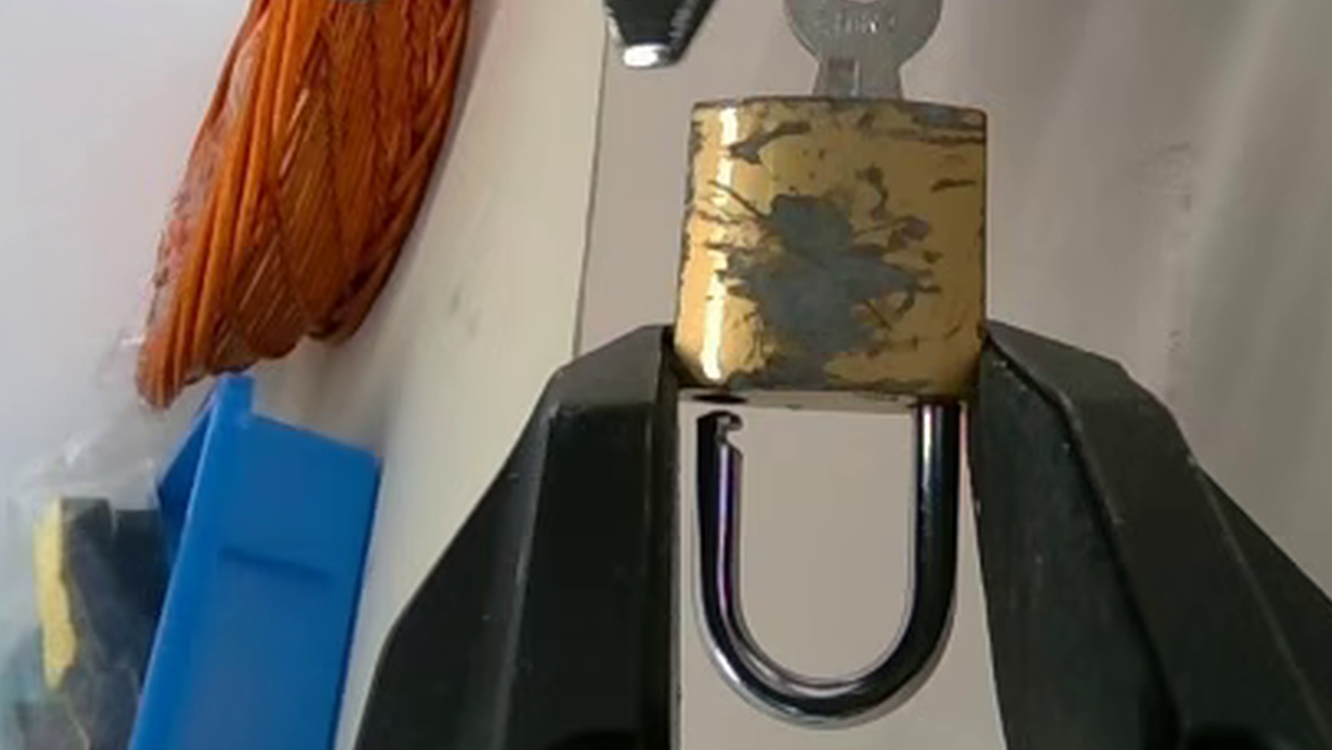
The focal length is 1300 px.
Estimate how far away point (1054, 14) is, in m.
0.173
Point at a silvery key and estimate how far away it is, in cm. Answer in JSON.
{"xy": [856, 14], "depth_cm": 10.8}
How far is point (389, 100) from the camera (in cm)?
45.1
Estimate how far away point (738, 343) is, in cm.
9.2
